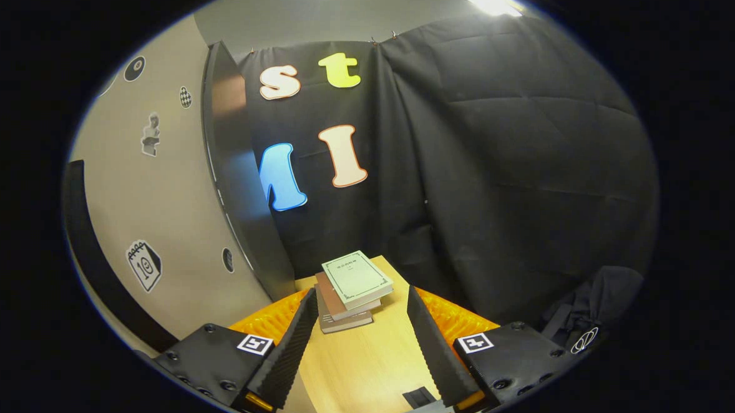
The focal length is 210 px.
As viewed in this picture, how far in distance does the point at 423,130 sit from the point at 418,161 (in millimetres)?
115

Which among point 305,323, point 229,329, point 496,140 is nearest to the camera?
point 229,329

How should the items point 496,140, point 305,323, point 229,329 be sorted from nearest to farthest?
point 229,329
point 305,323
point 496,140

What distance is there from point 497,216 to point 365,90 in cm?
59.7

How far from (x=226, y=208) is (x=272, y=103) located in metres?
0.460

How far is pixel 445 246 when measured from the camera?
1.947 feet

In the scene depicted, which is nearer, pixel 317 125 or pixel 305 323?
pixel 305 323

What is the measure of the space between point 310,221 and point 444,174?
0.426m

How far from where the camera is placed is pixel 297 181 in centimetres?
55.8

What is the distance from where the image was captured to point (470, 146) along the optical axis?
1.446 feet

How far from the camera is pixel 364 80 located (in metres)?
0.567

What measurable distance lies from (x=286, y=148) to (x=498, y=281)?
2.502ft

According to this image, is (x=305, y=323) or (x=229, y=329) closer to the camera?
(x=229, y=329)

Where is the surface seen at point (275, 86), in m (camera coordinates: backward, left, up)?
(-0.464, 0.280, 0.426)

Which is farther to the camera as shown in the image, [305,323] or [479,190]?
[479,190]

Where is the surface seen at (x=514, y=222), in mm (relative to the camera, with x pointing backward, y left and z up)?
(-400, -369, -43)

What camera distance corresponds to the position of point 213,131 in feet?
0.553

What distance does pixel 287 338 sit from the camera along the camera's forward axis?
7.0cm

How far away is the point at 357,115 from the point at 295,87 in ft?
0.754

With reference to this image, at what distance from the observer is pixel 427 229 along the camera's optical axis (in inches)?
26.53

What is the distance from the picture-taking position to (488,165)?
41.7 centimetres

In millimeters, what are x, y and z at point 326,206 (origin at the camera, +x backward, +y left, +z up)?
(-602, 125, 1)

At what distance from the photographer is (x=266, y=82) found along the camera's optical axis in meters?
0.448
